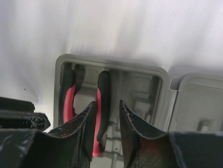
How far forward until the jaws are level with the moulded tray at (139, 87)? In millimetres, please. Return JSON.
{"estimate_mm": 17}
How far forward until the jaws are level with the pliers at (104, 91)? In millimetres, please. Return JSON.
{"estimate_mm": 8}
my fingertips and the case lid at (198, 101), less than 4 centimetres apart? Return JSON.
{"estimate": false}
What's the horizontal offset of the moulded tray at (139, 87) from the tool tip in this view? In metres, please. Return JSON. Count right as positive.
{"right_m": 0.036}
